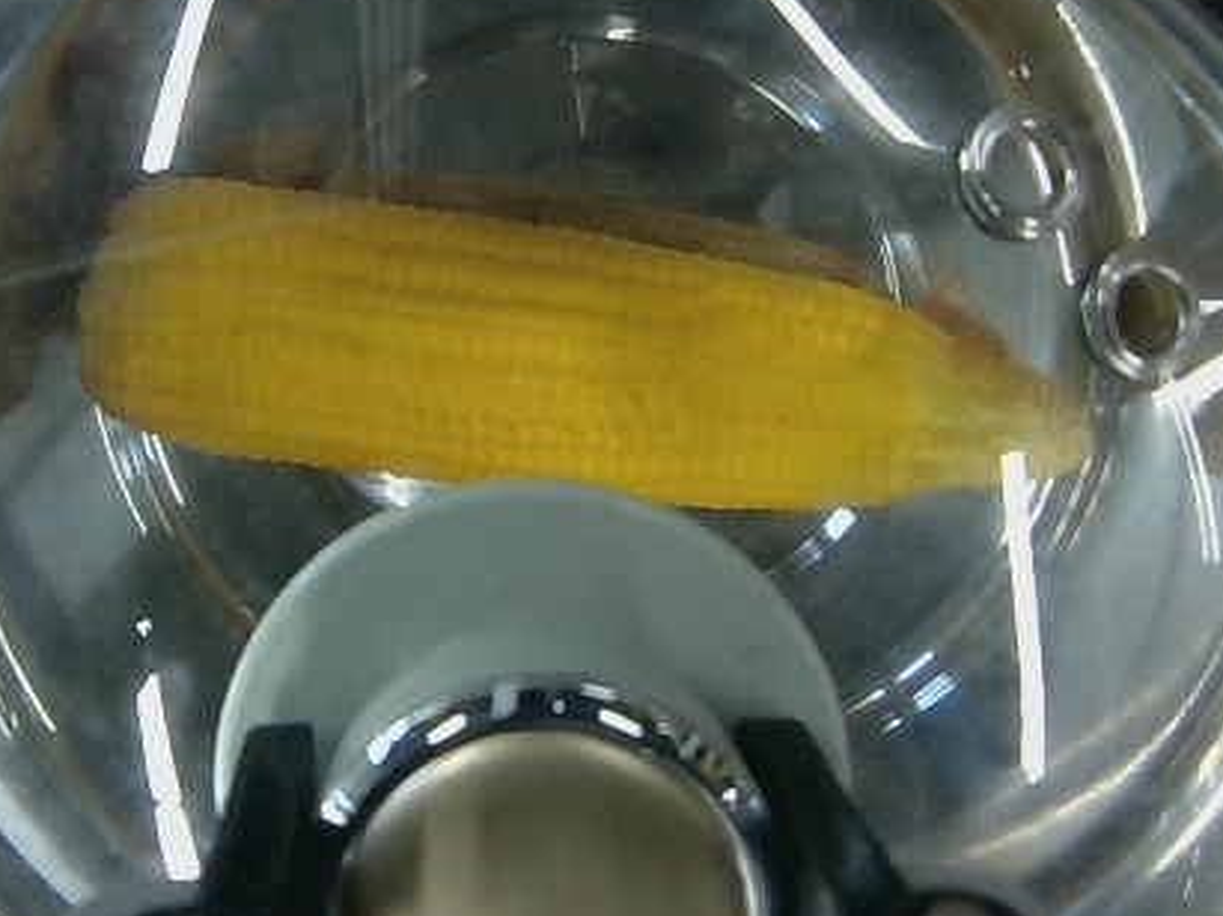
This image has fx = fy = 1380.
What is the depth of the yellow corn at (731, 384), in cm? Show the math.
Actual size ≈ 16.9 cm
Opposite edges: (85, 296), (1087, 434)
Apparent size = √((1087 − 85)² + (434 − 296)²) = 1011 px
Distance = focal length × actual size ÷ apparent size = 1380 × 16.9 ÷ 1011 = 23.1 cm
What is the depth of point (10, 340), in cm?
22.5
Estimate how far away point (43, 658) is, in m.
0.237
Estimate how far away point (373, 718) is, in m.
0.141
